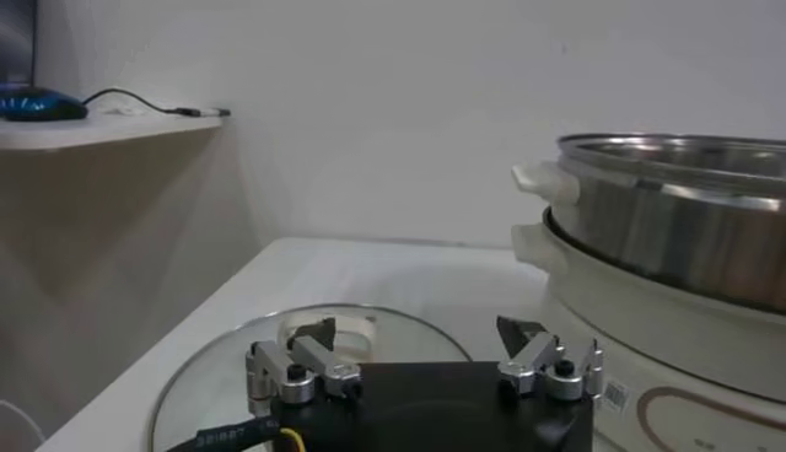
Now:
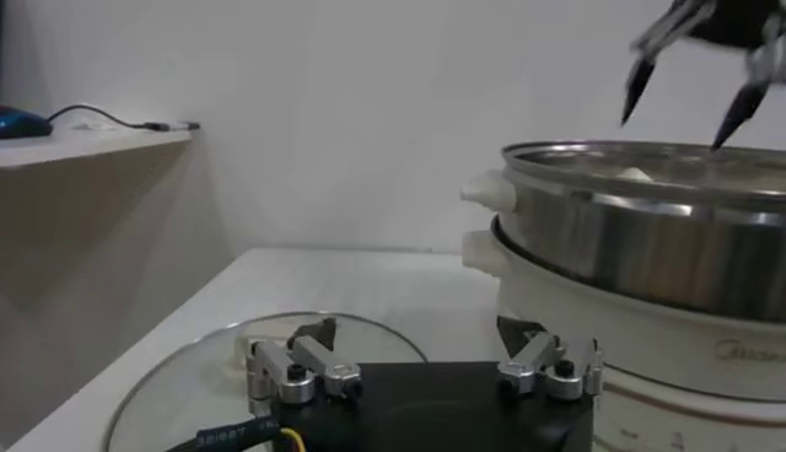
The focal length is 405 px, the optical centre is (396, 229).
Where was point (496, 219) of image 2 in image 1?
[548, 212]
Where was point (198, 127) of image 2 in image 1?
[228, 113]
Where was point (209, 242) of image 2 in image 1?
[236, 230]
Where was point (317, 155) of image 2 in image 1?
[348, 144]
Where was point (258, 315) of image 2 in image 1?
[291, 305]
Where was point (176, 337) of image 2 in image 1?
[210, 325]
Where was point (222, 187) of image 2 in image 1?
[251, 175]
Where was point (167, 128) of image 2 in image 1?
[198, 114]
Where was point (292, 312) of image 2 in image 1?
[326, 303]
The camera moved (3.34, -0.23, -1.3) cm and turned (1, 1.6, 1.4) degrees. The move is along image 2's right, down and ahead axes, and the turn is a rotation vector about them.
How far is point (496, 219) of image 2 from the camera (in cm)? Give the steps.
Same point in image 1: (548, 212)
Lens distortion: small
Corrected for the turn = (548, 212) rotated by (-1, -1.6, -1.4) degrees = (535, 216)
Shift in x = 535 - 496 = 39 px
Pixels from centre = 535 - 396 = 139 px
Depth = (focal length × move right - pixels from centre × move ahead) / shift = (405 × 3.34 - 139 × (-1.3)) / 39 = (1352.7 - (-180.7)) / 39 = 1533.4 / 39 = 39.3 cm
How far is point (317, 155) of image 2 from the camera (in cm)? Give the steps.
Same point in image 1: (348, 144)
Lens distortion: small
Corrected for the turn = (348, 144) rotated by (-1, -1.6, -1.4) degrees = (335, 152)
Shift in x = 335 - 317 = 18 px
Pixels from centre = 335 - 396 = -61 px
Depth = (focal length × move right - pixels from centre × move ahead) / shift = (405 × 3.34 - (-61) × (-1.3)) / 18 = (1352.7 - 79.3) / 18 = 1273.4 / 18 = 70.7 cm
